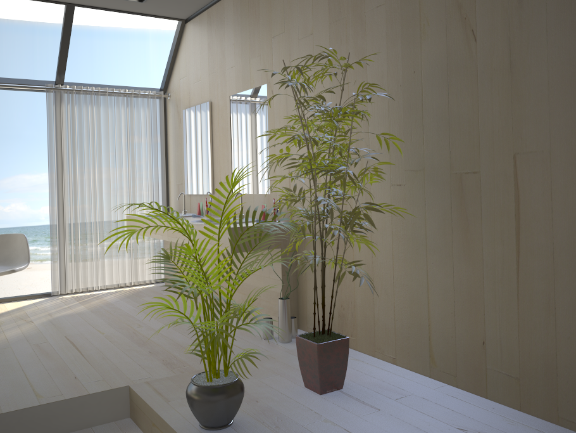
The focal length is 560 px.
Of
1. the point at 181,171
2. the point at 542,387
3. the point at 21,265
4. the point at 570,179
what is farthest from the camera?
the point at 181,171

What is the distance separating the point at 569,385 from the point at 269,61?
9.84 ft

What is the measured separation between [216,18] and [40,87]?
6.15ft

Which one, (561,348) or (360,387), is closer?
(561,348)

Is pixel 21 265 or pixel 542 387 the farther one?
pixel 21 265

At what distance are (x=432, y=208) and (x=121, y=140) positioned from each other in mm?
3894

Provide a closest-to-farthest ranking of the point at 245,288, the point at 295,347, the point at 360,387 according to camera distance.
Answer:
the point at 360,387 < the point at 295,347 < the point at 245,288

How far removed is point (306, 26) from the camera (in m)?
3.84

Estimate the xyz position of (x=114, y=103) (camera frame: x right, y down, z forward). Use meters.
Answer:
(-1.82, -1.18, 5.85)

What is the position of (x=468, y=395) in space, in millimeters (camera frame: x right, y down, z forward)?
(883, 873, 2787)

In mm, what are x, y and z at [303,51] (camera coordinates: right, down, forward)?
(109, -1163, 3883)

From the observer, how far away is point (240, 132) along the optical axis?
4.75 metres

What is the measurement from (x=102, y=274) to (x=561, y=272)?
183 inches

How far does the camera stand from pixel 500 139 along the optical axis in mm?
2571

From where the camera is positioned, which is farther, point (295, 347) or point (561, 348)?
point (295, 347)

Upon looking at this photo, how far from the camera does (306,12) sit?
151 inches

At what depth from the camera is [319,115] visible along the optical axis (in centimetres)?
262

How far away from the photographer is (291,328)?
389 cm

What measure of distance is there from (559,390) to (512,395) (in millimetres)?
253

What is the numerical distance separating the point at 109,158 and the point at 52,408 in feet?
11.0

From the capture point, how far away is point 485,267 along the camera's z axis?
2695 mm

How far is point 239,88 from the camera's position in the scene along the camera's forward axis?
4.72 meters

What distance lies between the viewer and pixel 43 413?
286 cm
